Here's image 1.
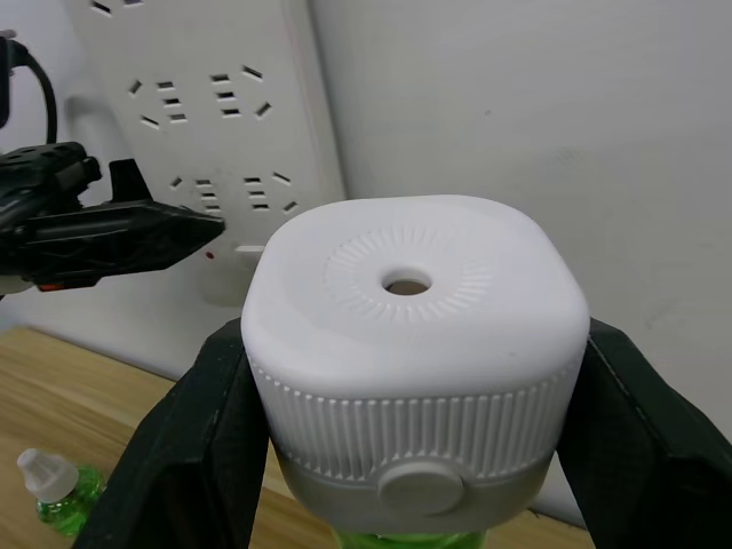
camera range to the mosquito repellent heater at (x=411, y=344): 6.3 cm.
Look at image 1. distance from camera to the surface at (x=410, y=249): 8.5 cm.
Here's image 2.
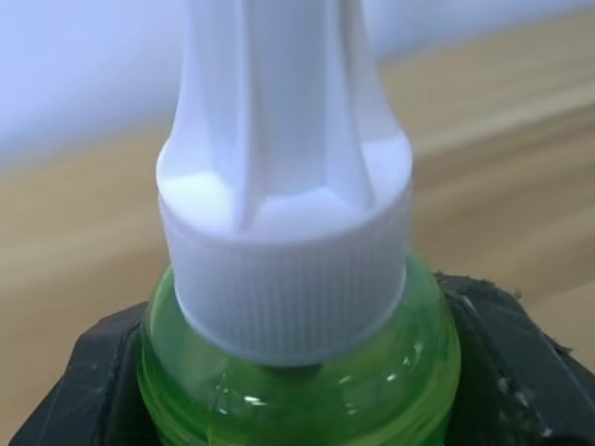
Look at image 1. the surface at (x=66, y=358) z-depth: 51.6 cm.
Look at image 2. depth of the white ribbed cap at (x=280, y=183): 6.0 cm.
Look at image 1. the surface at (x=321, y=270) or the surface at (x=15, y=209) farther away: The surface at (x=15, y=209).
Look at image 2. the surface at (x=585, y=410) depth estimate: 6.5 cm.
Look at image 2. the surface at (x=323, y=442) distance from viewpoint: 6.8 cm.
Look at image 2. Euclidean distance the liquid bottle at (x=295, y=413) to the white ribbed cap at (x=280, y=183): 2.6 cm.
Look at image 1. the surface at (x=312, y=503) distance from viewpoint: 7.6 cm.
